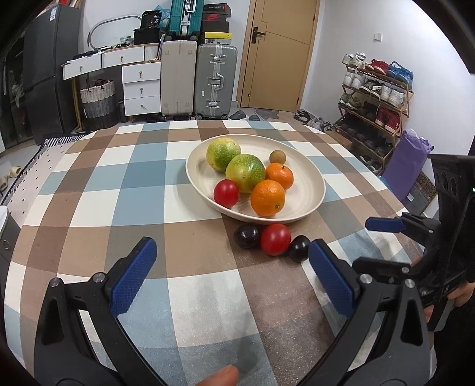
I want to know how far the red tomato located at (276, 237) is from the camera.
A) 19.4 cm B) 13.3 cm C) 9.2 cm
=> A)
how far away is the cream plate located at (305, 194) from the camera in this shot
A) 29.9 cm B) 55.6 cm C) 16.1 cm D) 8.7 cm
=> A)
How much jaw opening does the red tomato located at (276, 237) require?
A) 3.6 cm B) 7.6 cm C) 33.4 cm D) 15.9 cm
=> A)
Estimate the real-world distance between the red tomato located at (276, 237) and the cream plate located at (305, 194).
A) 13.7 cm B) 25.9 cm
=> A)
